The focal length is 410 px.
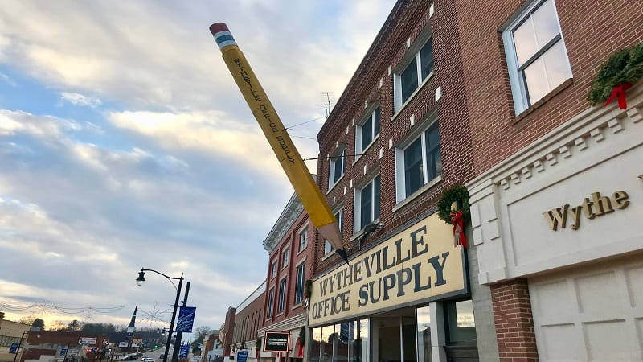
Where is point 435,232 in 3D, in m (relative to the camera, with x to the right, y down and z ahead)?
(2.59, 1.16, 9.34)

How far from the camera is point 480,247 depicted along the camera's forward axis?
769 cm

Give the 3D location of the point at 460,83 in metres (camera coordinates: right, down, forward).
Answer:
(3.36, -2.36, 9.93)

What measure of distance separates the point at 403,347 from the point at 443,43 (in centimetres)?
834

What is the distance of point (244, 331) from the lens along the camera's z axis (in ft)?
138

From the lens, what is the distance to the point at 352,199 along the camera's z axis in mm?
16172

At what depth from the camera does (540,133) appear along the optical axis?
22.4ft

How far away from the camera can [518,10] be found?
807 centimetres

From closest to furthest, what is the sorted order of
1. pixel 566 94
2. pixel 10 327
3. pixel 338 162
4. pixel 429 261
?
1. pixel 566 94
2. pixel 429 261
3. pixel 338 162
4. pixel 10 327

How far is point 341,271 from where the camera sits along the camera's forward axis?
588 inches

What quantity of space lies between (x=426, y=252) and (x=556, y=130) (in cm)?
421

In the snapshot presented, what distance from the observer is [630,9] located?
18.9ft

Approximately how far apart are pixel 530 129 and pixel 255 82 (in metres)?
8.07

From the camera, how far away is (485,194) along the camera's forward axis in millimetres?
7750

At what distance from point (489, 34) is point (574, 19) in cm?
230

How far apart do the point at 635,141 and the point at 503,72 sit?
11.0ft

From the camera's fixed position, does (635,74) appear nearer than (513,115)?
Yes

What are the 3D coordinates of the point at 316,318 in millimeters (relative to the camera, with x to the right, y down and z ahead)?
(-216, 5675, 16984)

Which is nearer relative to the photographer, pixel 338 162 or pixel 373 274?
pixel 373 274

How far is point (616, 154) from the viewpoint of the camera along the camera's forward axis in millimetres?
5449

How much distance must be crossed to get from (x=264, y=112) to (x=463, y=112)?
556 cm

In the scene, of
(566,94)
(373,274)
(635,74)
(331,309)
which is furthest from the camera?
(331,309)

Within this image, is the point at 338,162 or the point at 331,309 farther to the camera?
the point at 338,162
